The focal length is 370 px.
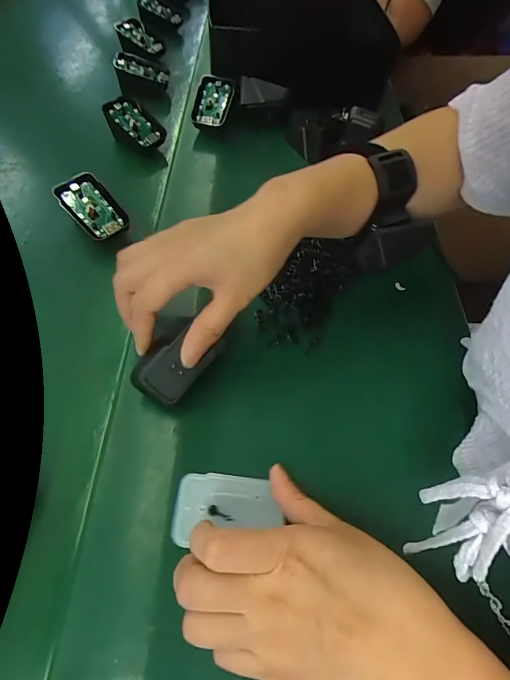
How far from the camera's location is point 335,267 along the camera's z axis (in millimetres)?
357

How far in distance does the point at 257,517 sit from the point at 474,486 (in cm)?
13.4

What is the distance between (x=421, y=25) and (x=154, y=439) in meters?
0.80

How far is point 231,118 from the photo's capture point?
0.44m

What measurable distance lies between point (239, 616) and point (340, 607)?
4.9 cm

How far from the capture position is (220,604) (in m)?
0.18

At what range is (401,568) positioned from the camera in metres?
0.19

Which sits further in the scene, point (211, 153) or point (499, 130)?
point (211, 153)

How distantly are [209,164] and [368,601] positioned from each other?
42.9cm

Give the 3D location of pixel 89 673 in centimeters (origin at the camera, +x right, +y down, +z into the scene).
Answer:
(-8.8, 17.7, 19.9)

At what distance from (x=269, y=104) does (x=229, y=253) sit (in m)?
0.32

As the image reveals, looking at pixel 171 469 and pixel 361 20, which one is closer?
pixel 171 469

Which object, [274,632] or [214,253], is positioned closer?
[274,632]

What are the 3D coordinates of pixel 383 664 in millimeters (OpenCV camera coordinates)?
(59, 148, 171)

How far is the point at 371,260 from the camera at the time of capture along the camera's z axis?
0.28 meters

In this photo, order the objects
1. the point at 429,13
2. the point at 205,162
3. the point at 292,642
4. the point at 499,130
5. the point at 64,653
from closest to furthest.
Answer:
the point at 292,642 → the point at 64,653 → the point at 499,130 → the point at 205,162 → the point at 429,13

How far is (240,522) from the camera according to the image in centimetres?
24.2

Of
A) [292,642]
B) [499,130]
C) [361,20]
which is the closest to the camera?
[292,642]

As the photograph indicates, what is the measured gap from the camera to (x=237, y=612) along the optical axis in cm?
18.2

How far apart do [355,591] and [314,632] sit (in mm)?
27

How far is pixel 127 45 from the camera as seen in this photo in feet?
1.72

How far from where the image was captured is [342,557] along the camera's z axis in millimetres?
187

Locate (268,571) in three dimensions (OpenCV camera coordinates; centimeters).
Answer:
(0.6, 11.3, 18.3)
